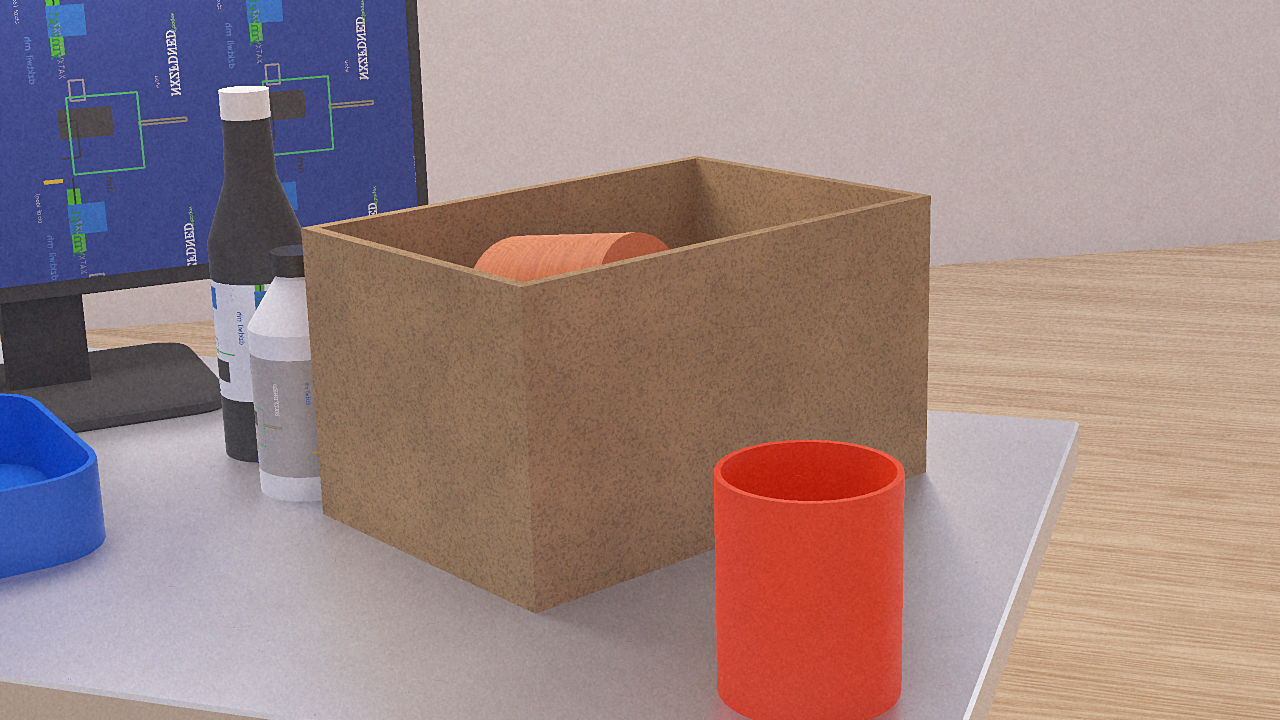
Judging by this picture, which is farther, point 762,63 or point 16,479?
point 762,63

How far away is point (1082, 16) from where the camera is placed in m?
4.198

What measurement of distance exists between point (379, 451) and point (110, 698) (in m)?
0.217

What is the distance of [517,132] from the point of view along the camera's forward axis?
400.9 centimetres

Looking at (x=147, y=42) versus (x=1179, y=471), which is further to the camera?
(x=1179, y=471)

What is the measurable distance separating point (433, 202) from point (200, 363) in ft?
8.705

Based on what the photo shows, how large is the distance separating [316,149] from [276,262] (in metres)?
0.280

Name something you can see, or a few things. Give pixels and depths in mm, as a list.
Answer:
- mug (809, 580): 813 mm

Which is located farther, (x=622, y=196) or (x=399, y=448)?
(x=622, y=196)

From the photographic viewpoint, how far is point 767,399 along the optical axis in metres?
1.042

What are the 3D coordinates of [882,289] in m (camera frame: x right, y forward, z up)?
(0.139, 1.088, 0.040)

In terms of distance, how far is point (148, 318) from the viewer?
395.4cm

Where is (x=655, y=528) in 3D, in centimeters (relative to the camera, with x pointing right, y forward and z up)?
(0.8, 100.4, -8.9)

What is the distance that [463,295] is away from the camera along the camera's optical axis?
0.951 meters

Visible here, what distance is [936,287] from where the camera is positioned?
409.1cm

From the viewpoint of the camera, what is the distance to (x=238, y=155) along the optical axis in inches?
45.55

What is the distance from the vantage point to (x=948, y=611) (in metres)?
0.949

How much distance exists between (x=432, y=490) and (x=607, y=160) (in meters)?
3.095
